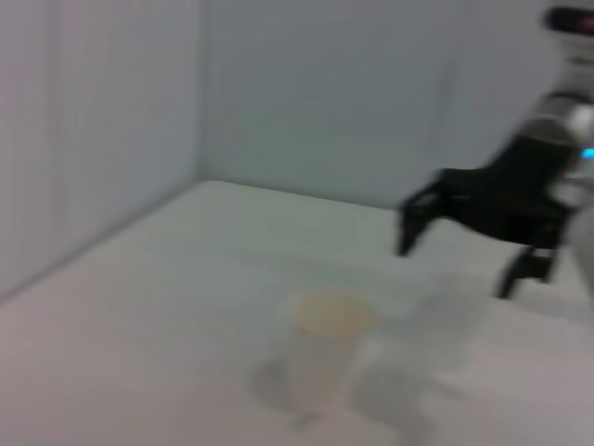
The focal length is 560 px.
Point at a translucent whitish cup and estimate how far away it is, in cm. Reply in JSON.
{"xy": [330, 320], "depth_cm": 46.7}
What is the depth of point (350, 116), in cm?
89.0
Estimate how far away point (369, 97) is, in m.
0.87
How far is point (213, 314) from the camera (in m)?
0.57
